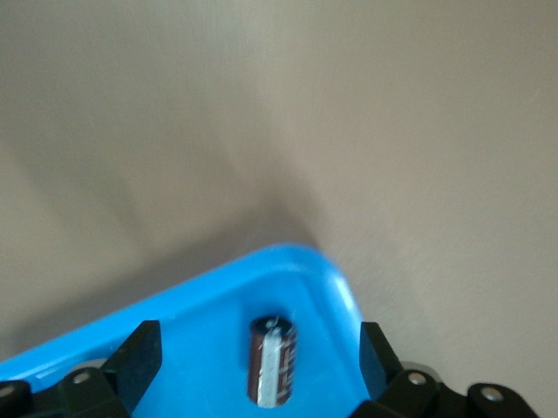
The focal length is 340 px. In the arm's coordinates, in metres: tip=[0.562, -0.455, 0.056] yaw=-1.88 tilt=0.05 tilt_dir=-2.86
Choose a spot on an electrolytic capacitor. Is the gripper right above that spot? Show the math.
Electrolytic capacitor: at (272, 333)
Going straight down, the gripper lands at: (263, 297)
Gap right in the picture ≈ 0.005 m
Gap up in the picture ≈ -0.017 m
Picture right, in the arm's axes = (cos(yaw), sin(yaw)) = (cos(-1.88), sin(-1.88)) = (-0.304, -0.953)
Picture up, in the arm's axes = (-sin(yaw), cos(yaw)) = (0.953, -0.304)
Move = gap right × picture right + gap up × picture up = 0.005 × (-0.304, -0.953) + (-0.017) × (0.953, -0.304) = (-0.018, 0.000) m
New position = tip + move = (0.562, -0.455) + (-0.018, 0.000) = (0.544, -0.455) m
Distance to move = √((-0.018)² + 0.000²) = 0.018 m
Lined up (within 0.02 m)? 0.018 < 0.02, so yes
